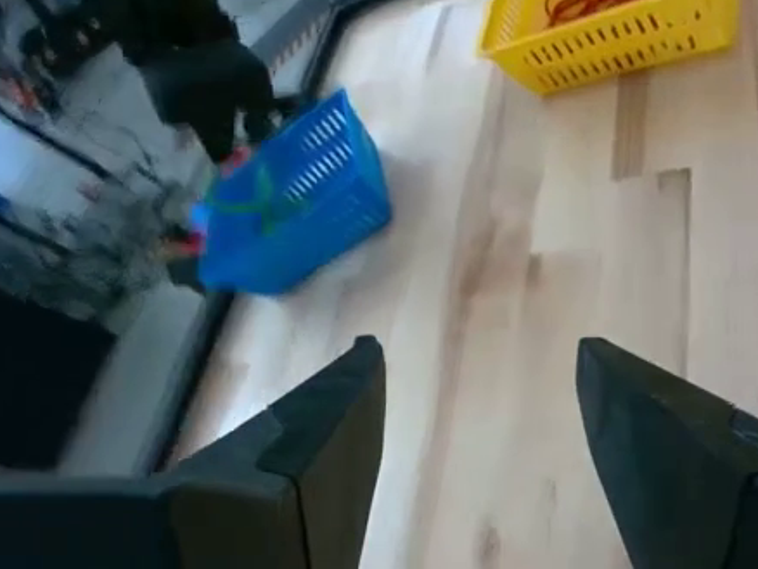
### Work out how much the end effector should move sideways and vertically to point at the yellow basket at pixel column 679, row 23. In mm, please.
right by 120 mm, then up by 74 mm

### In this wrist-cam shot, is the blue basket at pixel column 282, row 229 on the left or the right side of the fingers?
left

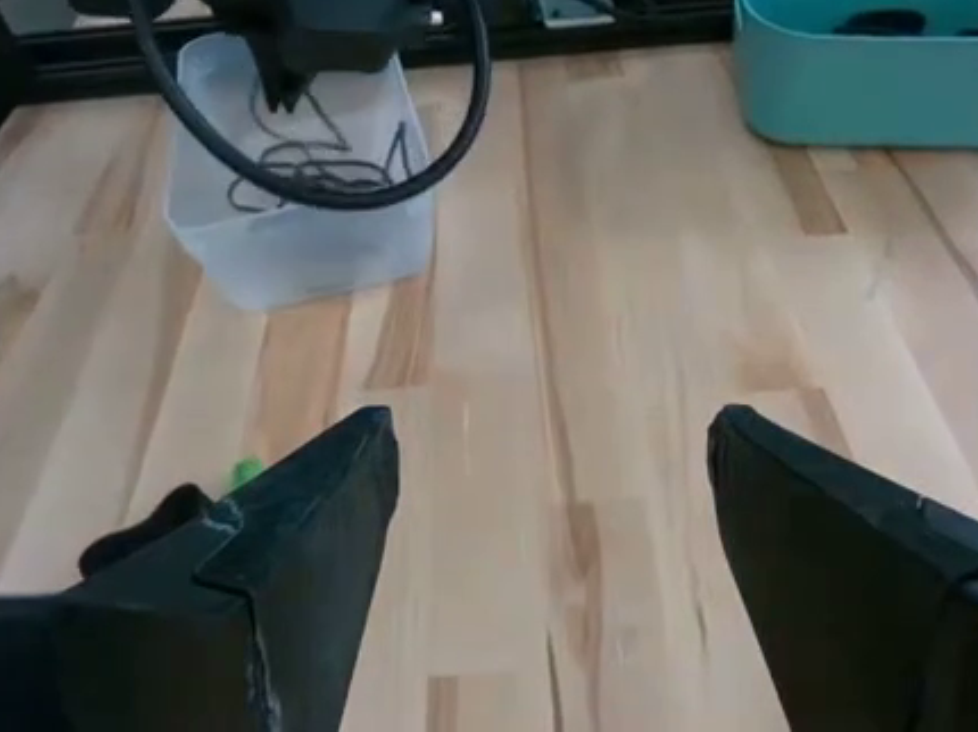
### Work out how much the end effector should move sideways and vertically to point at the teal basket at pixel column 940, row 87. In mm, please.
right by 223 mm, then up by 32 mm

